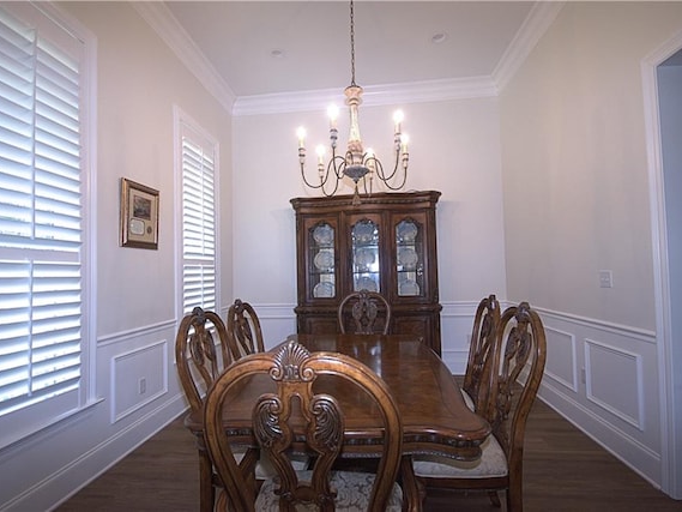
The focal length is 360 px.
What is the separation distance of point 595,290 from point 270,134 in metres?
3.56

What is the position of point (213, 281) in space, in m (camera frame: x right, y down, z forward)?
(-1.32, 0.26, 3.68)

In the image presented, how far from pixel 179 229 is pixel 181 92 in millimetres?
1233

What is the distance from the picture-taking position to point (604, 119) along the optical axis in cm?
231

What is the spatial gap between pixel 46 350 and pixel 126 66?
191 cm

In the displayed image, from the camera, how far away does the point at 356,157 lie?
7.16 ft

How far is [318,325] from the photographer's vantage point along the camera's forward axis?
379 centimetres

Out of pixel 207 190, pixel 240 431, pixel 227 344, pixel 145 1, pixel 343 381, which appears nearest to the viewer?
pixel 240 431

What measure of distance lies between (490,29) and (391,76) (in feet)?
3.37

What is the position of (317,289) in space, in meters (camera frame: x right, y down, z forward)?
(-0.26, 0.36, 3.88)

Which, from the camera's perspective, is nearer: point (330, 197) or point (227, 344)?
point (227, 344)

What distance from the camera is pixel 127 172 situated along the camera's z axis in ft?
8.00

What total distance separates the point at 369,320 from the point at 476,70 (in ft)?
9.66

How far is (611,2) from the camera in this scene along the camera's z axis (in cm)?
221

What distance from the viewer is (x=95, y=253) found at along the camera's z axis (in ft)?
6.95

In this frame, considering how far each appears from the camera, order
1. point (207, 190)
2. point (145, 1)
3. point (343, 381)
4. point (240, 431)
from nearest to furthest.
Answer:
point (240, 431) → point (343, 381) → point (145, 1) → point (207, 190)

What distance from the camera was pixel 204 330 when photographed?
164cm

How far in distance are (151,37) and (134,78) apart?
1.52 feet

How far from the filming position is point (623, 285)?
2185 millimetres

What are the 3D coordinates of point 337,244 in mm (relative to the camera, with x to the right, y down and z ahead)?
(-40, -127, 3763)

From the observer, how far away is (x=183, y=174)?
318cm

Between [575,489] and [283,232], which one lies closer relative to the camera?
[575,489]

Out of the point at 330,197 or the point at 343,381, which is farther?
the point at 330,197
